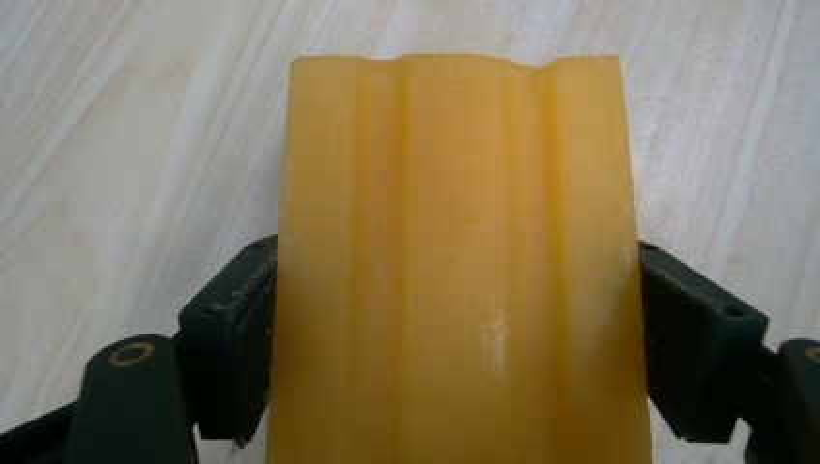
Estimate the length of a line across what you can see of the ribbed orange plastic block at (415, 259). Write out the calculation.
True span: about 6.3 cm
Endpoints: (279, 259), (637, 259)
Apparent span = 637 - 279 = 358 px
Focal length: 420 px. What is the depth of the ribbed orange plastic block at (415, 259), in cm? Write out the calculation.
Distance = focal length * true span / apparent span = 420 * 6.3 / 358 = 7.4 cm
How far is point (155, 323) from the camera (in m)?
0.114
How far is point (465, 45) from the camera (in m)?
0.123
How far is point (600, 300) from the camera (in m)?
0.071
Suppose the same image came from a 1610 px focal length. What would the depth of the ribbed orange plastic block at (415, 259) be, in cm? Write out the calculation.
Distance = focal length * true span / apparent span = 1610 * 6.3 / 358 = 28.3 cm
